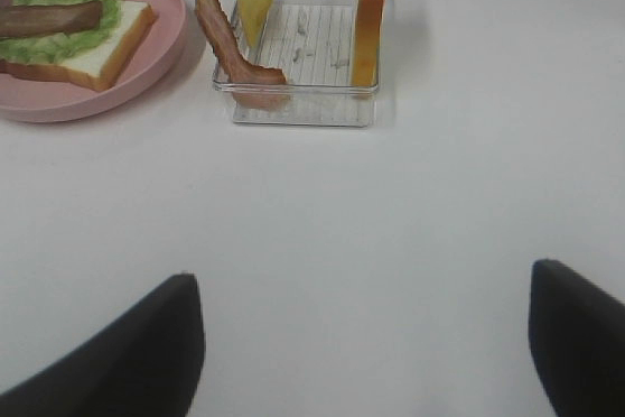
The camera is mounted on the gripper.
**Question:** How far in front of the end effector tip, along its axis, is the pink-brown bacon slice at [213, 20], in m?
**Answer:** 0.352

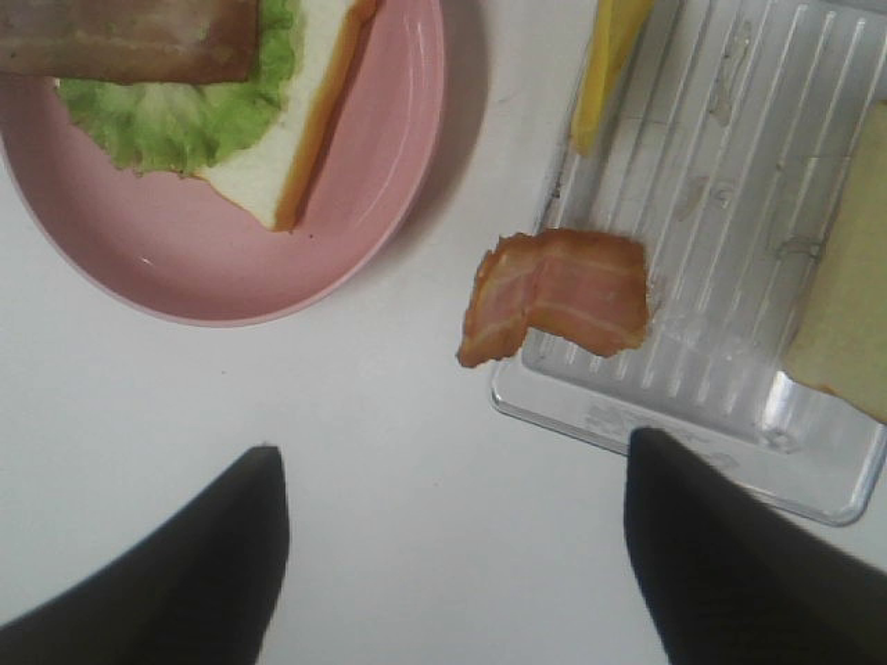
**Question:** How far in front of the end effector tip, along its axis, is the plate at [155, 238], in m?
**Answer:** 0.218

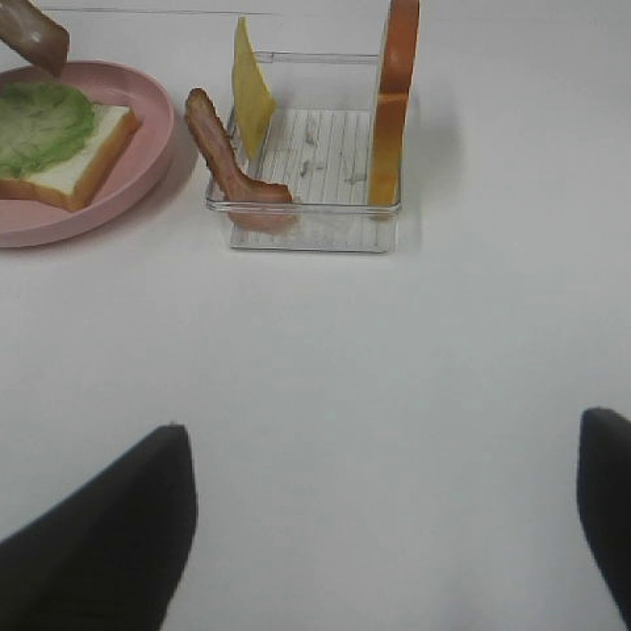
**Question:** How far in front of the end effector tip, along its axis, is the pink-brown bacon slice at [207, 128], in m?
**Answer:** 0.350

